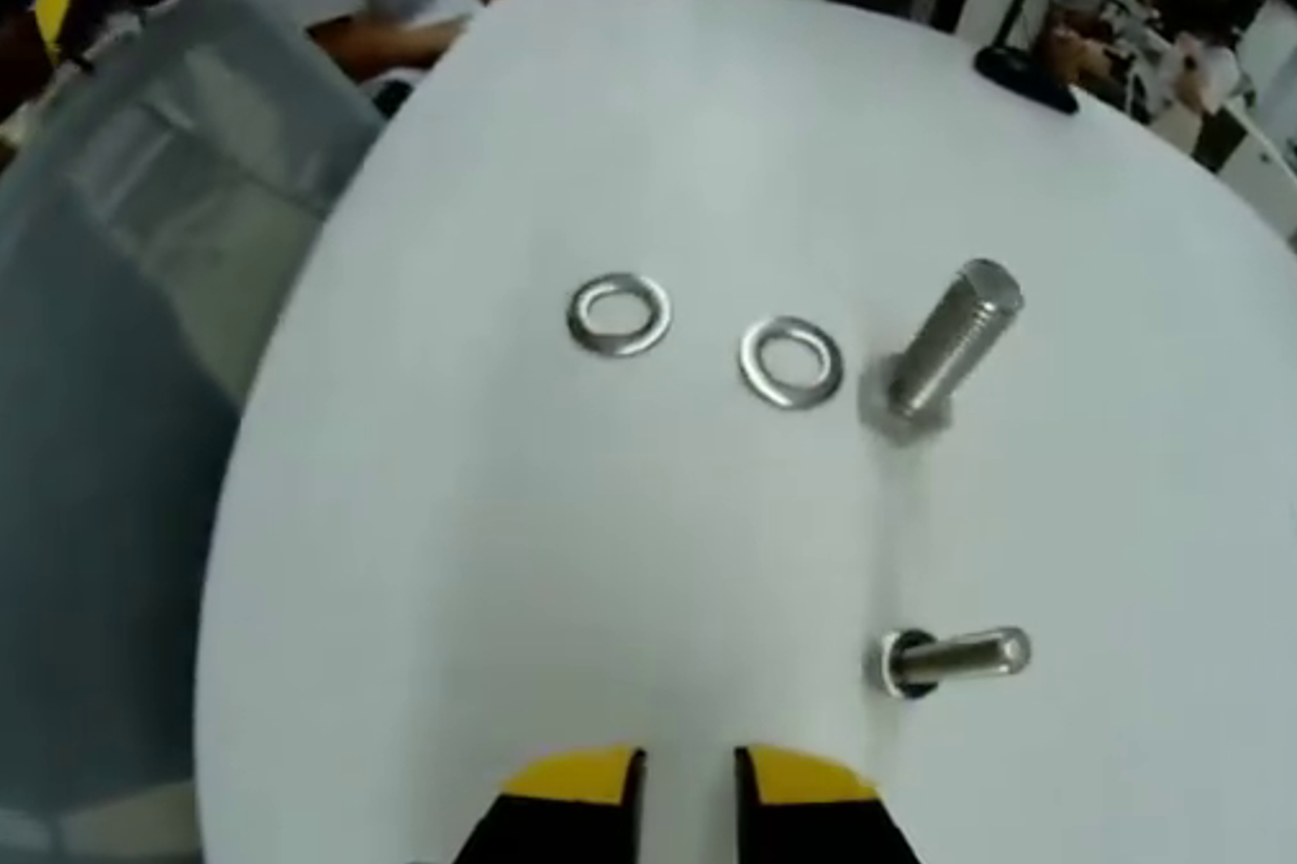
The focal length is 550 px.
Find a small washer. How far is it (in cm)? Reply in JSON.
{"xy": [631, 344], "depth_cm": 17.4}
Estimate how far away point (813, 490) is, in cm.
16.0
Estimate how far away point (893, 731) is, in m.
0.137
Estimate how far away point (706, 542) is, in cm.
15.4
